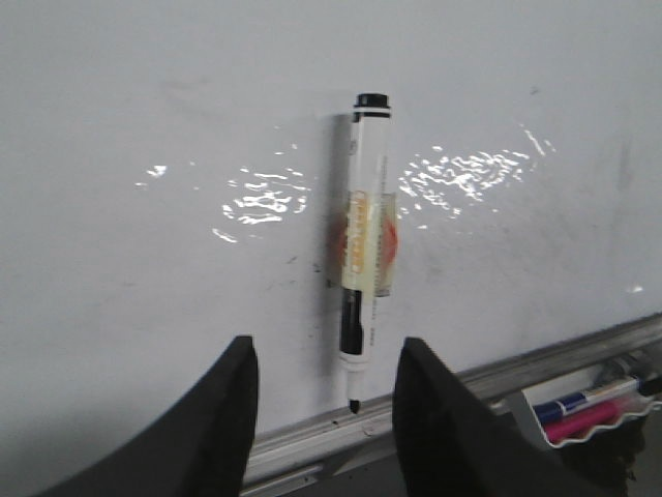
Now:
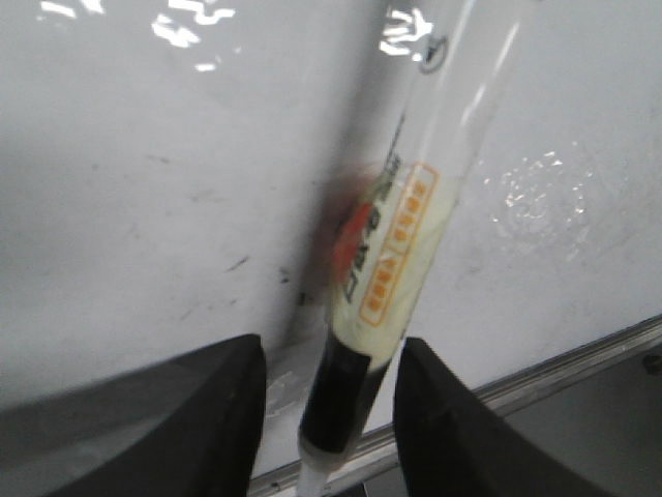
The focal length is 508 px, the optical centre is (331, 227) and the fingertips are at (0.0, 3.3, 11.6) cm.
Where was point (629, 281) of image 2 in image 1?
[579, 286]
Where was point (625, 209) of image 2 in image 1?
[544, 229]
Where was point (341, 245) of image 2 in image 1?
[339, 242]
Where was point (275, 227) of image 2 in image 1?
[307, 239]
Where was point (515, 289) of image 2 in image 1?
[475, 287]
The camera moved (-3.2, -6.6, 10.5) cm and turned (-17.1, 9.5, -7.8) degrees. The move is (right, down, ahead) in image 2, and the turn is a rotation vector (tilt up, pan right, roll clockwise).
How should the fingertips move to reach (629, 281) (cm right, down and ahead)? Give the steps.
In image 1: (579, 286)
Lens distortion: small
Without the rotation = (579, 286) rotated by (17.1, -9.5, 7.8) degrees = (482, 160)
Parallax in x = 482 - 629 = -147 px
Pixels from centre = 482 - 331 = 151 px
Depth = (focal length * move right - pixels from centre * move ahead) / parallax = (508 * (-3.2) - 151 * 10.5) / (-147) = (-1625.6 - 1585.5) / (-147) = -3211.1 / (-147) = 21.8 cm
Right of the camera = (x - centre x) * depth / focal length = (629 - 331) * 21.8 / 508 = 12.8 cm
Down from the camera = (y - centre y) * depth / focal length = (281 - 227) * 21.8 / 508 = 2.3 cm
Offset = (right, down, depth) - fingertips = (12.8, 2.3, 21.8) - (0.0, 3.3, 11.6) = (12.8, -1.0, 10.2) cm
Between the fingers? no
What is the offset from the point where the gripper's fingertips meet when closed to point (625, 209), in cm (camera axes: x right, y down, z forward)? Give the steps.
In image 1: (544, 229)
Lens distortion: small
Without the rotation = (544, 229) rotated by (17.1, -9.5, 7.8) degrees = (464, 101)
Parallax in x = 464 - 625 = -161 px
Pixels from centre = 464 - 331 = 133 px
Depth = (focal length * move right - pixels from centre * move ahead) / parallax = (508 * (-3.2) - 133 * 10.5) / (-161) = (-1625.6 - 1396.5) / (-161) = -3022.1 / (-161) = 18.8 cm
Right of the camera ≈ 10.7 cm
Down from the camera ≈ -0.7 cm
Offset = (right, down, depth) - fingertips = (10.7, -0.7, 18.8) - (0.0, 3.3, 11.6) = (10.7, -4.0, 7.2) cm
Between the fingers? no
